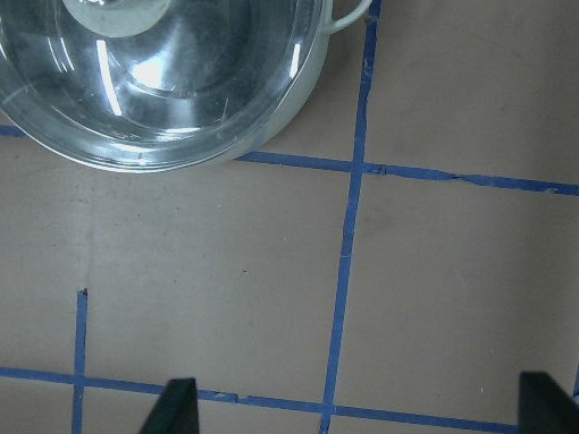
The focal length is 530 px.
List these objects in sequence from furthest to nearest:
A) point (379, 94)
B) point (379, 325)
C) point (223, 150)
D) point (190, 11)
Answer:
point (379, 325) → point (379, 94) → point (190, 11) → point (223, 150)

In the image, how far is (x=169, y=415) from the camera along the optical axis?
5.01 inches

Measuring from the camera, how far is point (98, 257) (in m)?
0.514

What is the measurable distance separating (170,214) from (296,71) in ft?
0.716

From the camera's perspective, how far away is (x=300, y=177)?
48.5 cm

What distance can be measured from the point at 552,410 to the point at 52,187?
0.481 metres

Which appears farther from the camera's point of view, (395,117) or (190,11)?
(395,117)

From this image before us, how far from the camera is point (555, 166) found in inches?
18.30

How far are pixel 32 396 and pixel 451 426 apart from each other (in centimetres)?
41.5

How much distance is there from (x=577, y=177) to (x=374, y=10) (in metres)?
0.237

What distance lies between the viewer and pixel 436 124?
0.467m

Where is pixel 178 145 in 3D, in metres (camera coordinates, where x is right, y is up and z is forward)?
(-0.075, 0.049, 0.363)

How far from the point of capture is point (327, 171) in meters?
0.482

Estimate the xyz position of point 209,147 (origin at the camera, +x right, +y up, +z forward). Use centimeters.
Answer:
(-5.4, 4.7, 35.6)

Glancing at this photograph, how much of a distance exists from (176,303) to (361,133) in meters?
0.239

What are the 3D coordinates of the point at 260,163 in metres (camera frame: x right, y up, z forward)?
(-0.027, 0.049, 0.486)

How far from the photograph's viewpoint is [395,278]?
49.5cm

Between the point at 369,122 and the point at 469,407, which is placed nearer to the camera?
the point at 369,122

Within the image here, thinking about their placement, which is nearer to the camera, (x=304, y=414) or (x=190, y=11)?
(x=190, y=11)

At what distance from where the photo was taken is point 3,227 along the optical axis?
0.516 m

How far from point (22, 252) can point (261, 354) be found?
249 millimetres

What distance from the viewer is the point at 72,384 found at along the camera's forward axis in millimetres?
539

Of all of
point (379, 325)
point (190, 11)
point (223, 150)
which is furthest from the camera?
point (379, 325)
